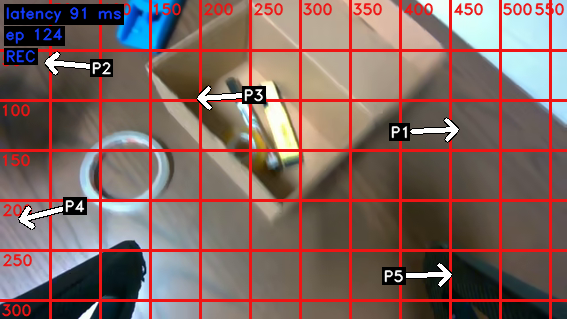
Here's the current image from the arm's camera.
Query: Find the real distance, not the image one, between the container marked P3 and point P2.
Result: 20cm
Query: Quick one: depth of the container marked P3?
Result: 38cm
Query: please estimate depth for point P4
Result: 31cm
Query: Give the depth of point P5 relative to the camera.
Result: 8cm
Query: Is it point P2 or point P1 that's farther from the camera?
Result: point P1
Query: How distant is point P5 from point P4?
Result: 40cm
